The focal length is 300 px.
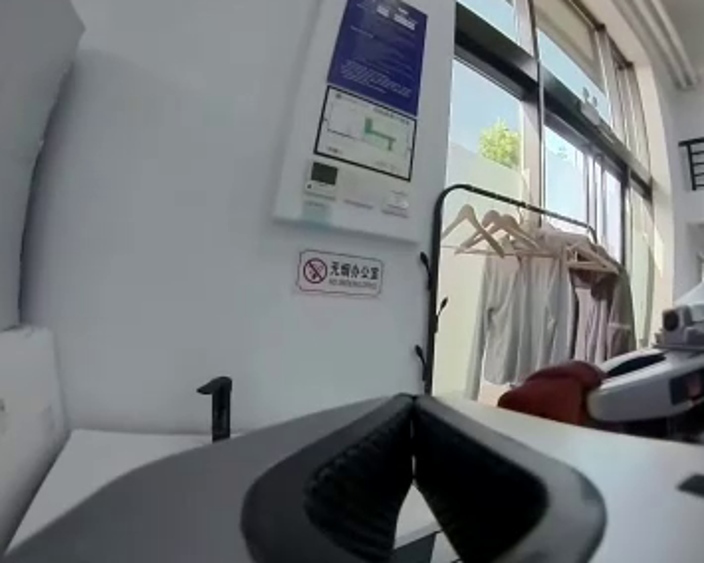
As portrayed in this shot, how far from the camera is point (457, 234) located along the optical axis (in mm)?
987

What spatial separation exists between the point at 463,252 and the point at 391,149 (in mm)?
467

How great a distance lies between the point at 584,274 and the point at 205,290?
1239 mm

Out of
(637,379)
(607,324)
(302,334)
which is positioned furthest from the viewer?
(607,324)

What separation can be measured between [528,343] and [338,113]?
0.945 metres

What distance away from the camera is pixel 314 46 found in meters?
0.694

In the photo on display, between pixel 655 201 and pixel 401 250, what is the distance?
358.1 cm

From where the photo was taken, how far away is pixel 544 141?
1.435 m

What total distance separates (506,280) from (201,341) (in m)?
1.005

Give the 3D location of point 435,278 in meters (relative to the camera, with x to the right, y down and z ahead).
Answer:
(0.246, -0.007, 0.863)

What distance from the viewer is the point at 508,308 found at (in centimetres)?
99.9

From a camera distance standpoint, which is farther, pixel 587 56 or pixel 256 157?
pixel 587 56

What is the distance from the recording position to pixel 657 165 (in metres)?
2.196

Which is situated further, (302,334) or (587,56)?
(587,56)

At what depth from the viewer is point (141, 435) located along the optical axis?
1.992ft

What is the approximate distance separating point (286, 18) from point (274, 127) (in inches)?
14.36

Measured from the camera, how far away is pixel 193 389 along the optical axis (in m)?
0.679

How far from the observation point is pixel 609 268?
0.949 metres

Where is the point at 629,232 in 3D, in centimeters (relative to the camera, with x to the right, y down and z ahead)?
(255.1, -41.1, 204.3)

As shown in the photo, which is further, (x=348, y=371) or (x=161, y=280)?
(x=348, y=371)

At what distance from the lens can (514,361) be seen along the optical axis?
0.946 metres

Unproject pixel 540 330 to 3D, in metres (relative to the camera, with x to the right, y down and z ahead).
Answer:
(0.604, 0.169, 0.852)

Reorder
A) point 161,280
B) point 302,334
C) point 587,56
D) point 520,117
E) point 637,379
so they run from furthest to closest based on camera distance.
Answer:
point 587,56 > point 520,117 > point 302,334 > point 161,280 > point 637,379
